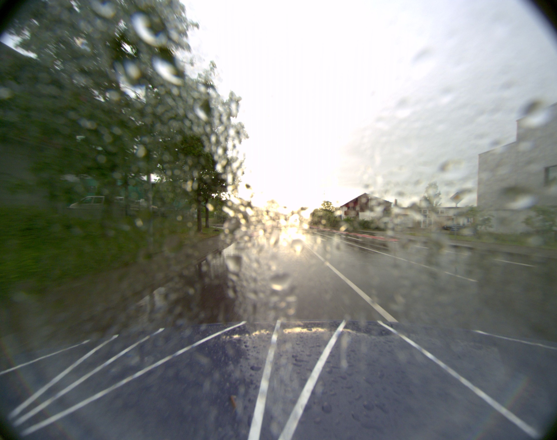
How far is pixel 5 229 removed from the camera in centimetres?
509

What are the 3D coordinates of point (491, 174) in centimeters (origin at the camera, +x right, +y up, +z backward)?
(2624, 582, -2421)

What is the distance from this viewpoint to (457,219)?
44.8 meters

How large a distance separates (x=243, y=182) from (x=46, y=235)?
66.0ft

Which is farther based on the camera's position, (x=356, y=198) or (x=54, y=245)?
(x=356, y=198)

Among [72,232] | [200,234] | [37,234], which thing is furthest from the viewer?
[200,234]

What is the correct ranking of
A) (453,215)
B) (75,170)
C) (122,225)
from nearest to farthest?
(75,170) < (122,225) < (453,215)

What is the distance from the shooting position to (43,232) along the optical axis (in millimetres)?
5822

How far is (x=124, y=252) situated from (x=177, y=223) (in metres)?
12.2

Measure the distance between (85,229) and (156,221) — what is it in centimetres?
793

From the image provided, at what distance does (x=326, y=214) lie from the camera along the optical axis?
155 ft

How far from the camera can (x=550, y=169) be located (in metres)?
16.6

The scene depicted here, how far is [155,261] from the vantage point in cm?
729

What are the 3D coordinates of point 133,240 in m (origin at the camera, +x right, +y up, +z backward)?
(-7.37, -0.93, -9.88)

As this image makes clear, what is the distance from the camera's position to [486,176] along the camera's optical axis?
24.9 meters

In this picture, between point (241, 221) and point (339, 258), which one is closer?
point (339, 258)

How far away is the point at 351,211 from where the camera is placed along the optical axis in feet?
171

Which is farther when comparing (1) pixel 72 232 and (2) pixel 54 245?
(1) pixel 72 232

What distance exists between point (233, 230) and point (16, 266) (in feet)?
64.2

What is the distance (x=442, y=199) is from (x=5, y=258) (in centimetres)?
3012

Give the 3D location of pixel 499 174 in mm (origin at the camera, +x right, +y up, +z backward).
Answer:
(26144, 5590, -23207)

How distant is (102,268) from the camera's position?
562cm

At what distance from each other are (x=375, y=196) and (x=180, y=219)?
43.6 metres
